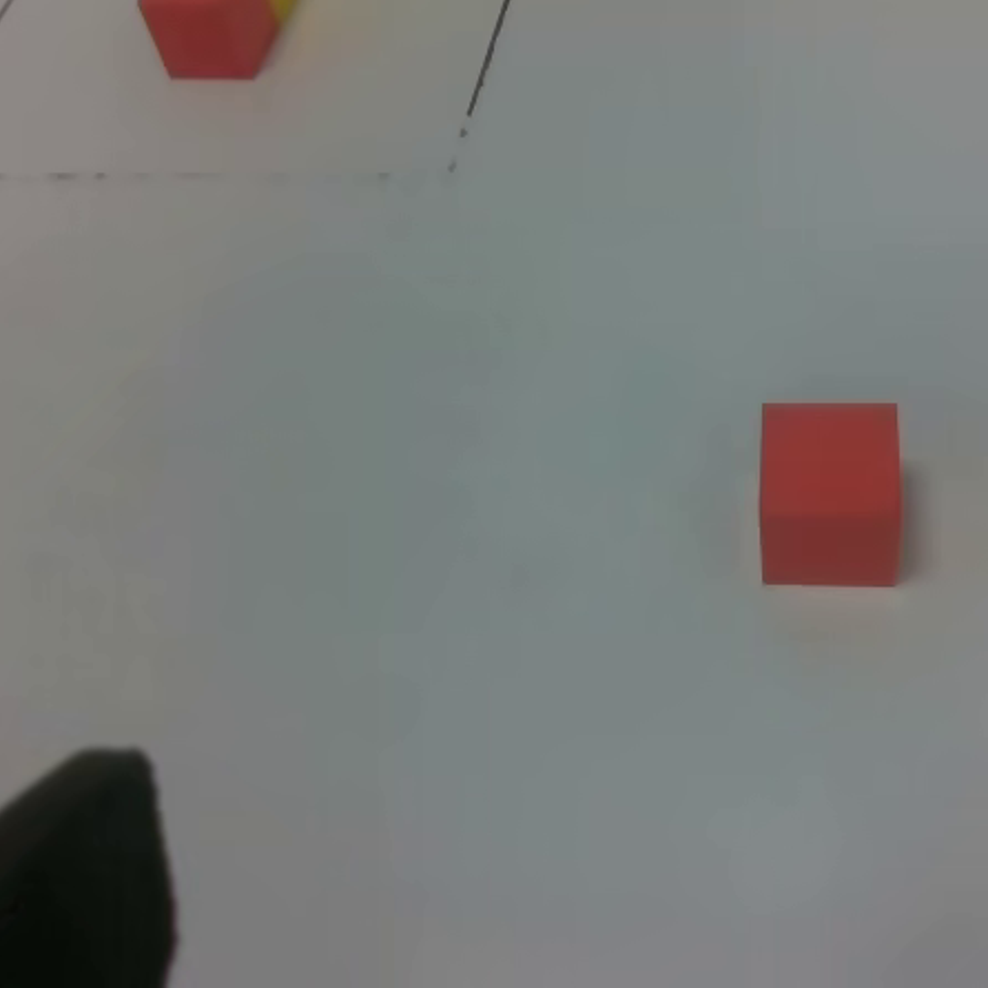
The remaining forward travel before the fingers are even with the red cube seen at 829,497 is 9.8 inches.
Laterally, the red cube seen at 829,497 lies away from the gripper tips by 2.8 inches right.
